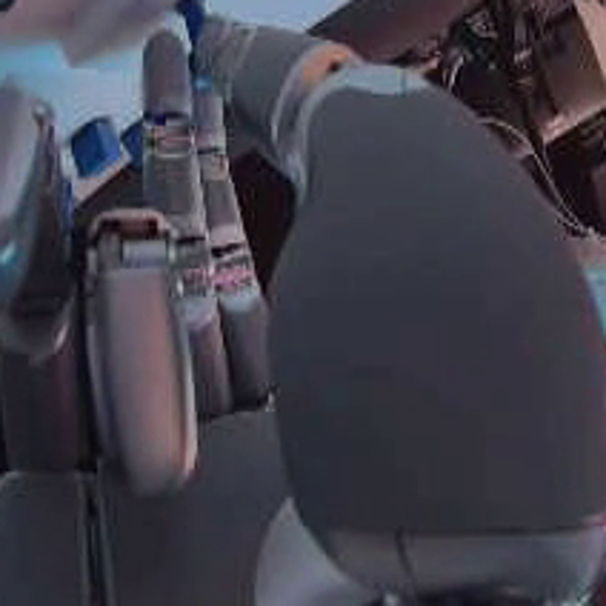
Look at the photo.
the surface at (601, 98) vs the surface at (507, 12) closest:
the surface at (507, 12)
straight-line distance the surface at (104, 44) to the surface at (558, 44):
160.1 cm
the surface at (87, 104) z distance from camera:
14.1 cm
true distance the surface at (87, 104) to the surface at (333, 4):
14.8 cm
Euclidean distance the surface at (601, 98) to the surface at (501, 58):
105.6 cm
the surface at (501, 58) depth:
54.3 cm
